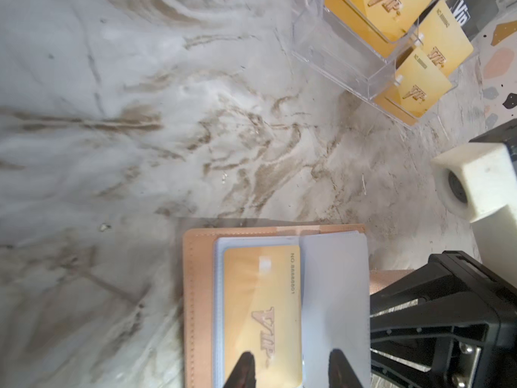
Aligning the TCP with the gold card located at column 262, row 271 requires a shift to the left.
In the pointing direction, the distance still to close between the jaws and the gold card located at column 262, row 271 is 6.4cm.
